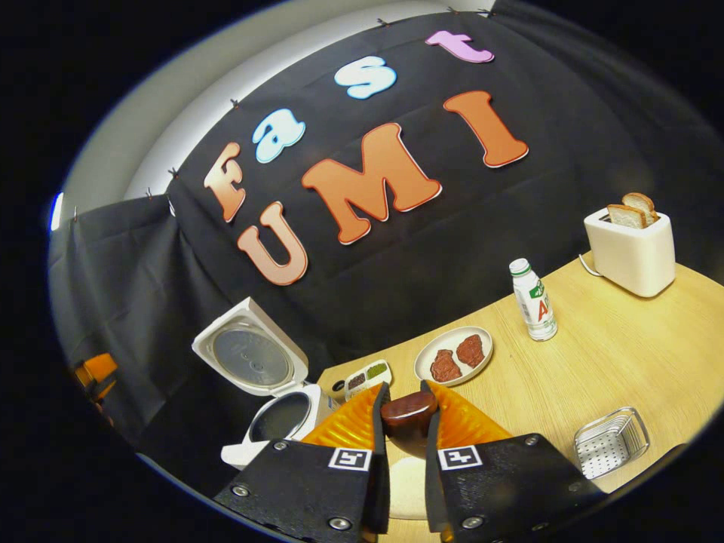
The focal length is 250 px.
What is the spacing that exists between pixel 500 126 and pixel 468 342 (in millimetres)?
702

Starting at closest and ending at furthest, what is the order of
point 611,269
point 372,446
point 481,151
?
point 372,446
point 611,269
point 481,151

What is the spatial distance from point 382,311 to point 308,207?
0.48 m

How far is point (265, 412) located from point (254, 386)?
103mm

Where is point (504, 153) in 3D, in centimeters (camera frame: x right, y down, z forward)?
(39.7, -40.0, 53.9)

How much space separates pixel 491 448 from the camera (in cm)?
5.4

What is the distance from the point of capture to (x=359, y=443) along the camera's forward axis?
0.07m

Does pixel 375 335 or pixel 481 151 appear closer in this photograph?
pixel 481 151

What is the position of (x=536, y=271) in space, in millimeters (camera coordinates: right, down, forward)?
(548, -4, 627)

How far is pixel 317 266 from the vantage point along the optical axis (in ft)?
2.83

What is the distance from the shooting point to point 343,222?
760 mm

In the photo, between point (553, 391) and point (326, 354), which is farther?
point (326, 354)

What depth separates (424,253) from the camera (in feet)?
2.36

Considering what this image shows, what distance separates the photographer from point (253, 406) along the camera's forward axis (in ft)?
2.83

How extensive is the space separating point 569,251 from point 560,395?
587 mm

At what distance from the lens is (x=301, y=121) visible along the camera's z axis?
0.67 m

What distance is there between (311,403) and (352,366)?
392mm

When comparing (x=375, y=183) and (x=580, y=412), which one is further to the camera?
(x=375, y=183)

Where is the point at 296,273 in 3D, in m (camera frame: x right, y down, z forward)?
(-0.254, 0.007, 0.909)

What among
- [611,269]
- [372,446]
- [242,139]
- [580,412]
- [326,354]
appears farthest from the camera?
[326,354]

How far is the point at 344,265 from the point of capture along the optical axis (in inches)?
32.49

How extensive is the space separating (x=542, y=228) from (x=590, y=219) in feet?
0.83

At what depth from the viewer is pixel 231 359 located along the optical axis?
497 millimetres
